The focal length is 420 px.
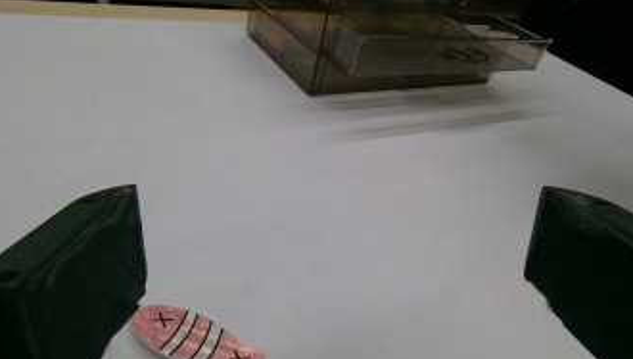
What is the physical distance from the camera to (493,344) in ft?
0.624

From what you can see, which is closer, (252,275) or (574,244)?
(574,244)

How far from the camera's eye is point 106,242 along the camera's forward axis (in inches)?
2.98

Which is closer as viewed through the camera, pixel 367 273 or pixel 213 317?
pixel 213 317

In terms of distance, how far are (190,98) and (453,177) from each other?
0.197 metres

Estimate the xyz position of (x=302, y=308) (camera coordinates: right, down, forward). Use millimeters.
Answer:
(-6, 57, 181)

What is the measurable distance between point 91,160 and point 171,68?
0.134 meters

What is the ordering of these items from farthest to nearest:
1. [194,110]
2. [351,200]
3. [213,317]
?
[194,110], [351,200], [213,317]

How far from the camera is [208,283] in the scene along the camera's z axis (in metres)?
0.180

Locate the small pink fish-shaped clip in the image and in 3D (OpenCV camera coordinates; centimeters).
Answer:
(200, 340), at (-4.3, 6.0, 15.1)

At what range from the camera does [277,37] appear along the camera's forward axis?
1.231ft

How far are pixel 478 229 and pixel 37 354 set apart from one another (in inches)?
9.65

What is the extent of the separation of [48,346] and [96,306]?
13 millimetres

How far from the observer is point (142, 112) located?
273mm

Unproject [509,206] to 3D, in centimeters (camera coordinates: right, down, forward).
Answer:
(13.2, 1.9, 28.7)

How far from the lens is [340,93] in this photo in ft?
1.185

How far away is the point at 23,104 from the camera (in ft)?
0.818

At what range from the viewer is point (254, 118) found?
30.1 centimetres
